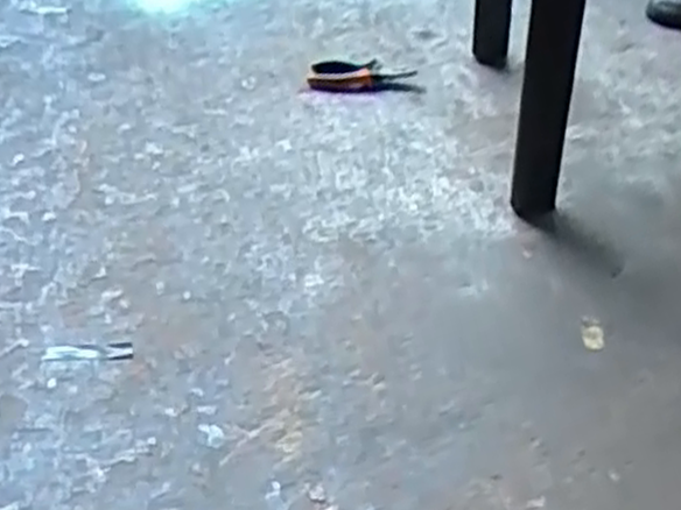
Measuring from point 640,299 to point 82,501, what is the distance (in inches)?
24.50

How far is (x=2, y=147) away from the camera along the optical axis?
1.33m

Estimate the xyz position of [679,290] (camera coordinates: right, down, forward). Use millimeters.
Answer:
(374, 39, 1030)

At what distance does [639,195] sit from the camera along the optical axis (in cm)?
115.8

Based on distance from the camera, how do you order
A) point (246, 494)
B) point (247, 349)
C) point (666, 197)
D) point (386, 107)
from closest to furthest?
point (246, 494) → point (247, 349) → point (666, 197) → point (386, 107)

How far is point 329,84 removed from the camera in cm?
137.4

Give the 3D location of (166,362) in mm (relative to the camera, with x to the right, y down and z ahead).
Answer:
(-188, 116, 997)

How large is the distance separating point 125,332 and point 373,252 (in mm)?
304

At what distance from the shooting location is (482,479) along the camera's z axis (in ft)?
2.88

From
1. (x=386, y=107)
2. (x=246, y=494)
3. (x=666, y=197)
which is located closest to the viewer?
(x=246, y=494)

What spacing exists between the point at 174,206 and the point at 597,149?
0.56 metres

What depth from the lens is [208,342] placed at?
100.6 cm

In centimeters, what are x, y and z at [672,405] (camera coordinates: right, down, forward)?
(32.7, 14.9, 92.1)

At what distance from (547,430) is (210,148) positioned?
2.028 ft

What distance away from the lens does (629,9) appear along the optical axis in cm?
150.6

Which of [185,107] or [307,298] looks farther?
[185,107]

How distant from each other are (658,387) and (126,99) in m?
0.86

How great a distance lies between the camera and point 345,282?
1.08 m

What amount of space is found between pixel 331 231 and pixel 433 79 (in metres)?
0.36

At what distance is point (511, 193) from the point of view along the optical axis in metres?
1.17

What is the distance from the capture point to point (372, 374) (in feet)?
3.21

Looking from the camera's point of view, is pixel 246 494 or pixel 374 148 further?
pixel 374 148

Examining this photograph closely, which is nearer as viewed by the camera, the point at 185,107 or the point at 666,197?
the point at 666,197
